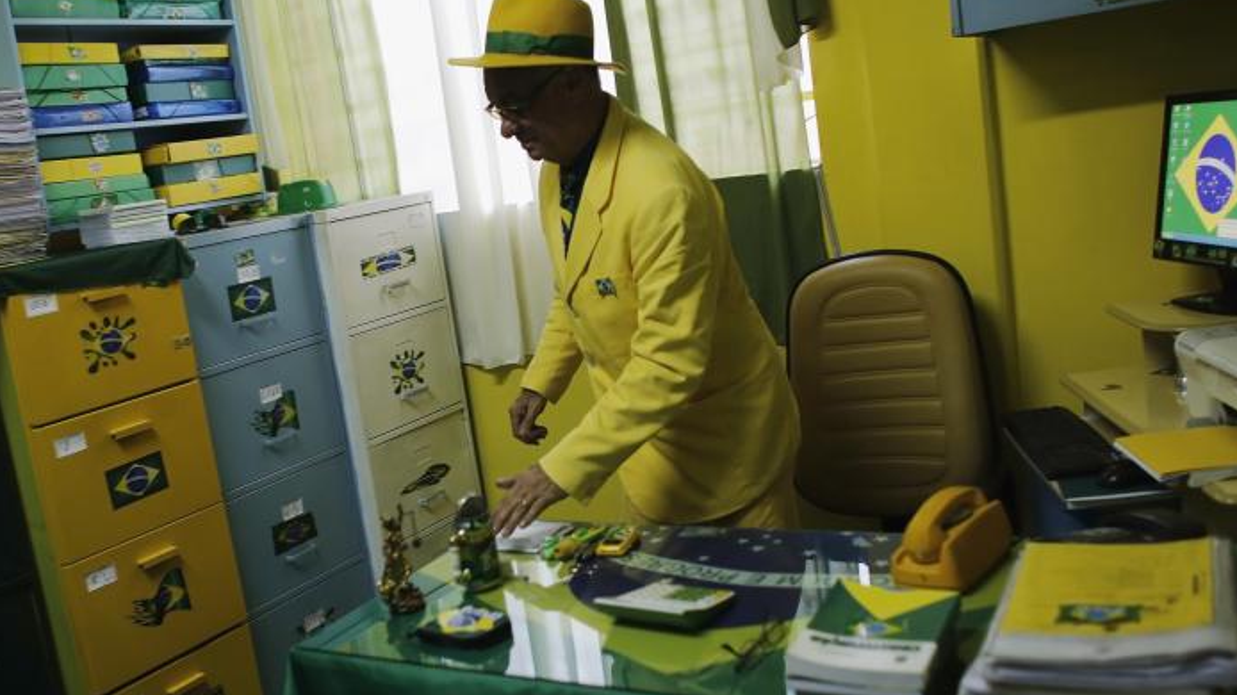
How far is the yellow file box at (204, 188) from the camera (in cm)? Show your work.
Opposite edges: (160, 197), (263, 182)
Real size: about 33.4 cm
Size in the image = sqrt((263 - 160)^2 + (197 - 182)^2) = 104 px
Focal length: about 1150 px
Depth = focal length * real size / size in the image = 1150 * 33.4 / 104 = 369.3 cm
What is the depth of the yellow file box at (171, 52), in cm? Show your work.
Opposite edges: (124, 54), (229, 50)
Real size: about 33.6 cm
Size in the image = sqrt((229 - 124)^2 + (54 - 50)^2) = 105 px
Depth = focal length * real size / size in the image = 1150 * 33.6 / 105 = 368.0 cm
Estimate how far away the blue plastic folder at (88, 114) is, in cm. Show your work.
Opposite edges: (32, 119), (133, 112)
Real size: about 30.1 cm
Size in the image = sqrt((133 - 32)^2 + (119 - 112)^2) = 101 px
Depth = focal length * real size / size in the image = 1150 * 30.1 / 101 = 342.7 cm
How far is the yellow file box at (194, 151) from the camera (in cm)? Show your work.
Opposite edges: (143, 156), (259, 142)
Real size: about 37.1 cm
Size in the image = sqrt((259 - 143)^2 + (156 - 142)^2) = 117 px
Depth = focal length * real size / size in the image = 1150 * 37.1 / 117 = 364.7 cm
